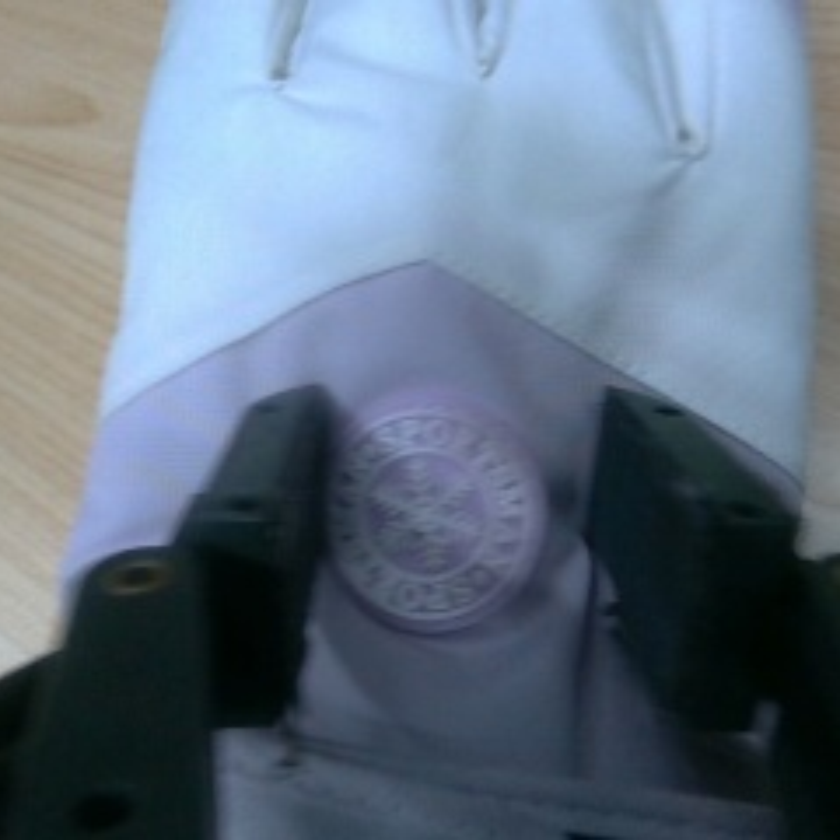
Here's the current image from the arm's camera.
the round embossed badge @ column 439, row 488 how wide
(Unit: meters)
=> ~0.026 m.
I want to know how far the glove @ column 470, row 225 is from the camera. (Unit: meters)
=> ~0.097 m.
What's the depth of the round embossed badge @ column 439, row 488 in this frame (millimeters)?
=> ~93 mm.
